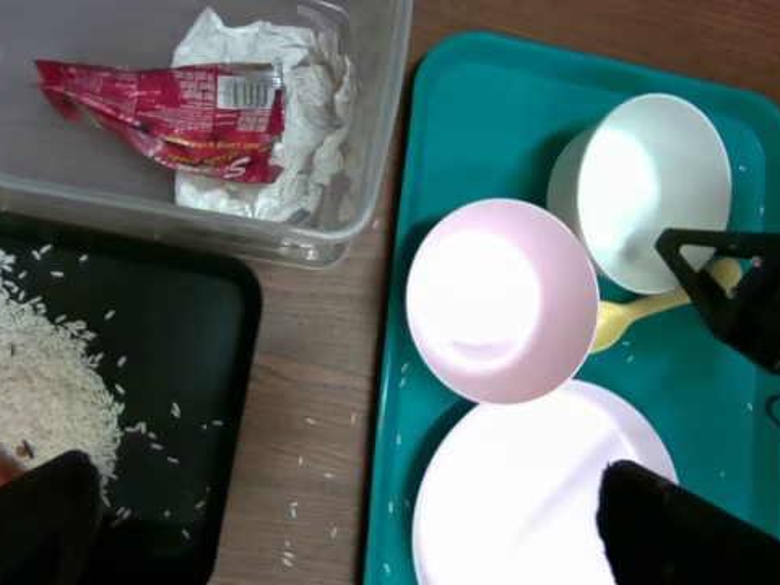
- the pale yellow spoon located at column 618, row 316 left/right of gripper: Right
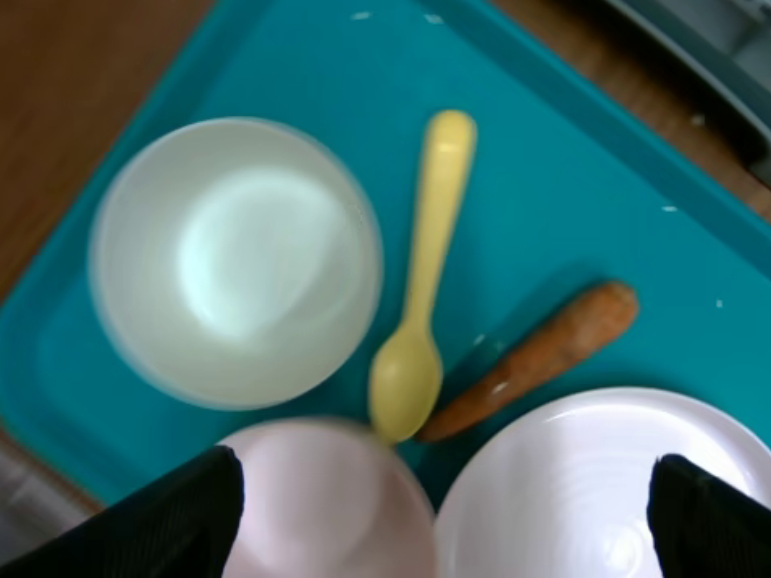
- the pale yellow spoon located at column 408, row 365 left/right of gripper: Left
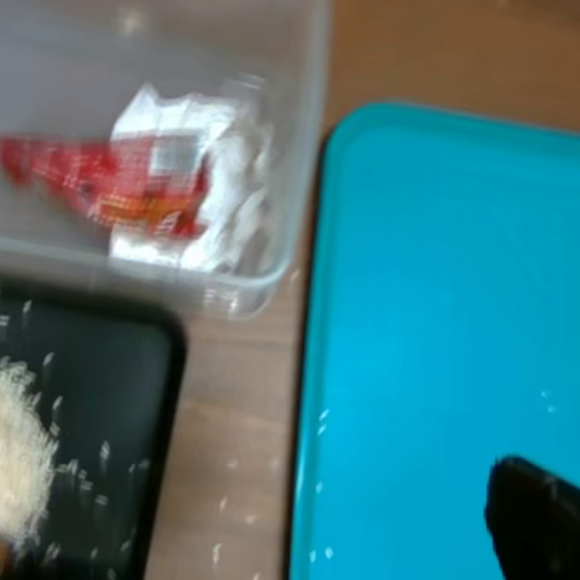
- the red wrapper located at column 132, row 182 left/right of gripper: Left
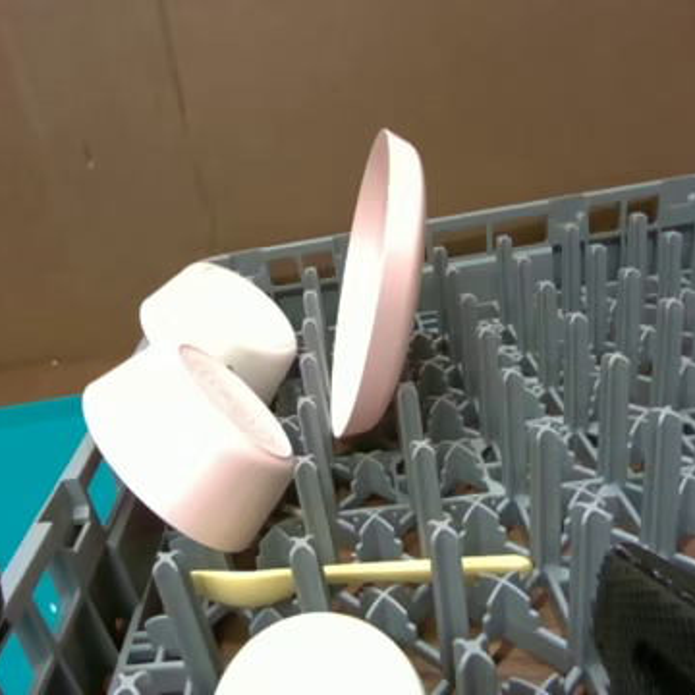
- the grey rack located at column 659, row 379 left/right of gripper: Right
